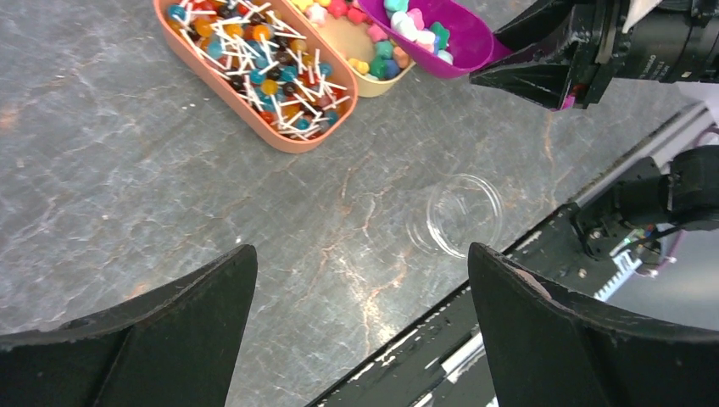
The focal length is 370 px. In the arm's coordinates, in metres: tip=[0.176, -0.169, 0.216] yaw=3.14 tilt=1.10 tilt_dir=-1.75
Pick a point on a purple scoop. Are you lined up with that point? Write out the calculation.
Purple scoop: pixel (475, 50)
Spot straight below the gripper: (287, 265)
Gap right in the image: about 0.133 m
Gap up in the image: about 0.174 m
Image right, in the arm's axes = (cos(yaw), sin(yaw)) = (cos(3.14), sin(3.14)) = (-1.000, 0.002)
Image up, in the arm's axes = (-sin(yaw), cos(yaw)) = (-0.002, -1.000)
Move = gap right * image right + gap up * image up = 0.133 * (-1.000, 0.002) + 0.174 * (-0.002, -1.000) = (-0.133, -0.174) m
New position = tip + move = (0.176, -0.169) + (-0.133, -0.174) = (0.043, -0.343) m
Distance to move = sqrt((-0.133)^2 + (-0.174)^2) = 0.219 m
Lined up (within 0.02 m)? 0.219 >= 0.02, so no
